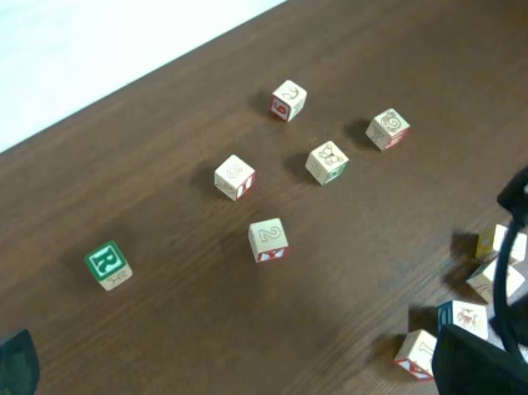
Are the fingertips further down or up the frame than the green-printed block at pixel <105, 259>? down
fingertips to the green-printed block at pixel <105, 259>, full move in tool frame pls left 0.122 m, then down 0.136 m, then forward 0.241 m
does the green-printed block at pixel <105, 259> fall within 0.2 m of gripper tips no
